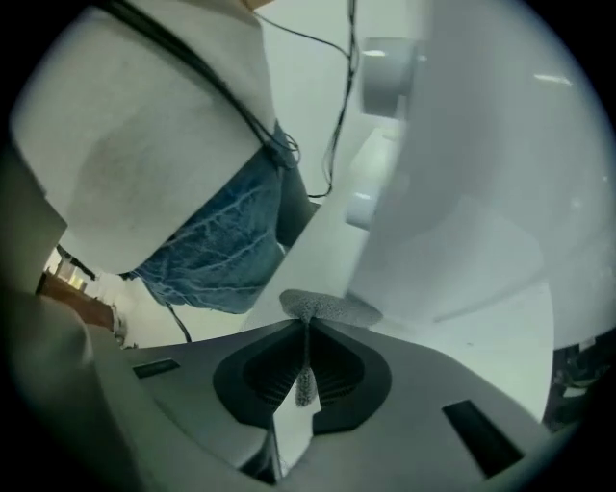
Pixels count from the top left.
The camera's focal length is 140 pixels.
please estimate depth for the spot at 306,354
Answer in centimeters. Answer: Looks like 9.1 centimeters.
